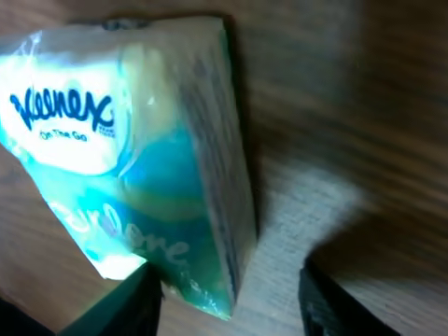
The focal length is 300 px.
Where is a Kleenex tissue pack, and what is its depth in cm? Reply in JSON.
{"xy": [124, 159], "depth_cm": 6.2}
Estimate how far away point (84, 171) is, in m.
0.07
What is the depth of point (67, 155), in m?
0.07
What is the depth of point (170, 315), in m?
0.15
